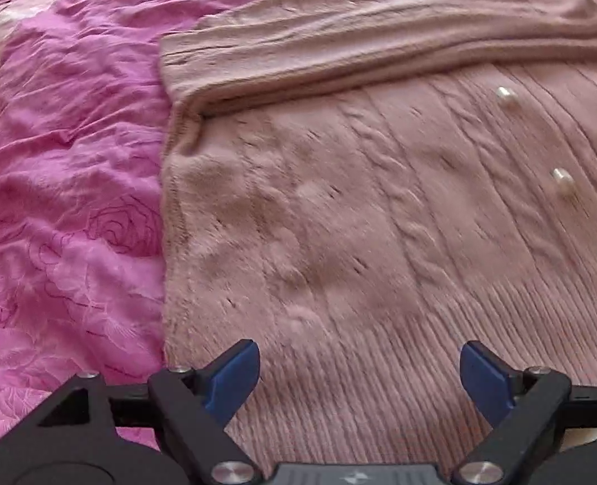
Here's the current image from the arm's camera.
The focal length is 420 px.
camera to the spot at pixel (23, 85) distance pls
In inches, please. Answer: 16.3 inches.
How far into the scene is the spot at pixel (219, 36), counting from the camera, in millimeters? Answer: Close to 359 millimeters.
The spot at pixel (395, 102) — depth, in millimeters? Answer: About 264 millimeters from the camera.
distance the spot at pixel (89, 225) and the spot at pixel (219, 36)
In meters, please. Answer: About 0.219 meters apart.
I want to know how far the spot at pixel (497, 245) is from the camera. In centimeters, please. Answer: It's roughly 19.3 centimeters from the lens.
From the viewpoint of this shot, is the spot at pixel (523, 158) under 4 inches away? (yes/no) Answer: no
